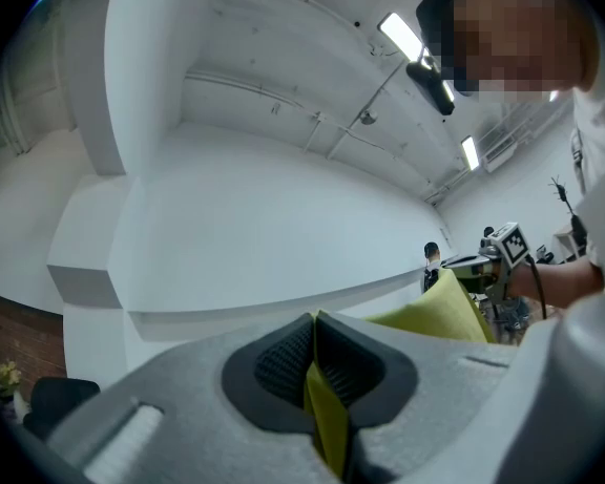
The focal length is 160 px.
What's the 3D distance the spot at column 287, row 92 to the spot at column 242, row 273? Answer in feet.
The distance is about 5.6 ft.
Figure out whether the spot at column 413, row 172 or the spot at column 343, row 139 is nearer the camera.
The spot at column 343, row 139 sits closer.
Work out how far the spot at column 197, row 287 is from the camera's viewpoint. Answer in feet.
2.3 ft from the camera.
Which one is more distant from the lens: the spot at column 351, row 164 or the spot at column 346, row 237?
The spot at column 351, row 164 sits farther back.
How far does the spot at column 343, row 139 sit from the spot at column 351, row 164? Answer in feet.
I get 1.7 ft.
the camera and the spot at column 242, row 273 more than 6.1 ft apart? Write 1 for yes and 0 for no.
0
